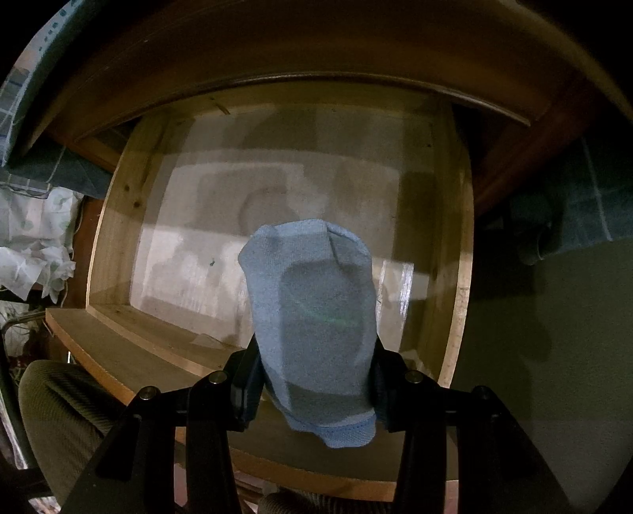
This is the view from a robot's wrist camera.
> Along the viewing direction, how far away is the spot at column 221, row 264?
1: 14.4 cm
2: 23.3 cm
2
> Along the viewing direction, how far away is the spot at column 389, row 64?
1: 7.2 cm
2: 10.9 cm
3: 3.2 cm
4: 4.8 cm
1
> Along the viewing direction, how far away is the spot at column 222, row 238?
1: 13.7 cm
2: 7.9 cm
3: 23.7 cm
3
